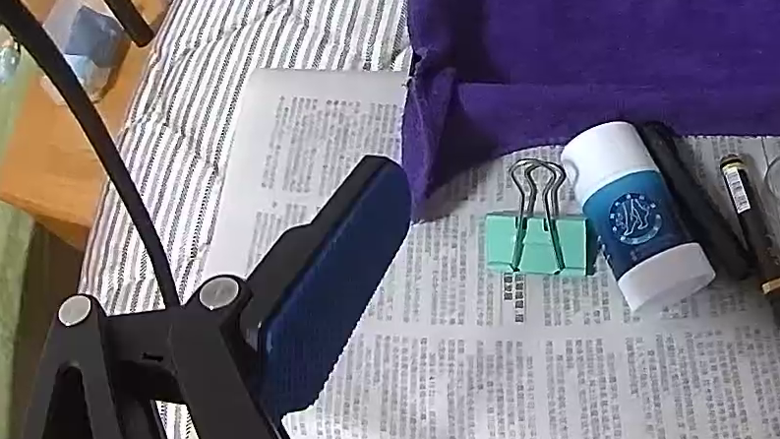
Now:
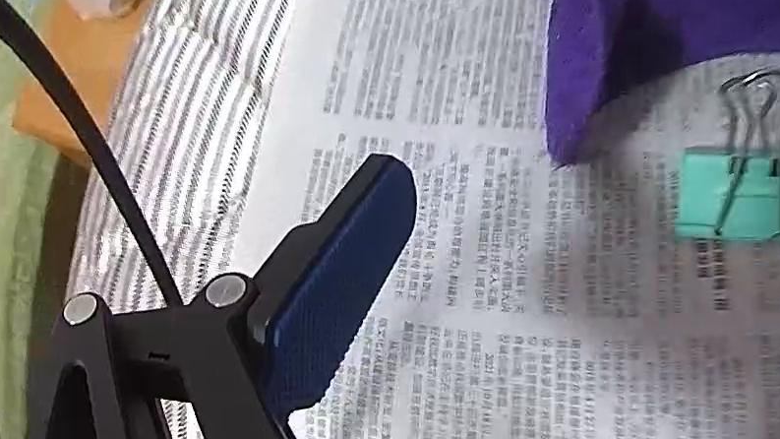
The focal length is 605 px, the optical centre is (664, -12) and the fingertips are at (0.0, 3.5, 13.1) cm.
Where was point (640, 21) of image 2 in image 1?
[460, 128]
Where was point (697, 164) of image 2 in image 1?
[494, 222]
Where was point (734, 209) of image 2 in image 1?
[524, 253]
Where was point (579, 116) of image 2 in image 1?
[418, 193]
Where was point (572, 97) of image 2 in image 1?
[414, 180]
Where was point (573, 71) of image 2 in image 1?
[413, 163]
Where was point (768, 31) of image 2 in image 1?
[559, 130]
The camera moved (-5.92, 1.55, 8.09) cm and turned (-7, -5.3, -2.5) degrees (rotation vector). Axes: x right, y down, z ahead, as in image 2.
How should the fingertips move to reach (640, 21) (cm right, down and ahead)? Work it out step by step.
In image 1: (460, 128)
Lens distortion: too large to triangulate
Depth by eye ≈ 17.4 cm
Right of the camera = (x - centre x) × depth / focal length = (640 - 664) × 17.4 / 605 = -0.7 cm
Down from the camera = (y - centre y) × depth / focal length = (21 - (-12)) × 17.4 / 605 = 0.9 cm
Offset = (right, down, depth) - fingertips = (-0.7, 0.9, 17.4) - (0.0, 3.5, 13.1) = (-0.7, -2.6, 4.3) cm
If I closed now, would that point be between the fingertips? no
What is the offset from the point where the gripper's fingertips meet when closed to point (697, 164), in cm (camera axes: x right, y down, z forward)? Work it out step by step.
In image 1: (494, 222)
Lens distortion: too large to triangulate
Depth by eye ≈ 15.9 cm
Right of the camera ≈ 0.9 cm
Down from the camera ≈ 4.8 cm
Offset = (right, down, depth) - fingertips = (0.9, 4.8, 15.9) - (0.0, 3.5, 13.1) = (0.9, 1.3, 2.8) cm
If I closed now, would that point be between the fingertips? no
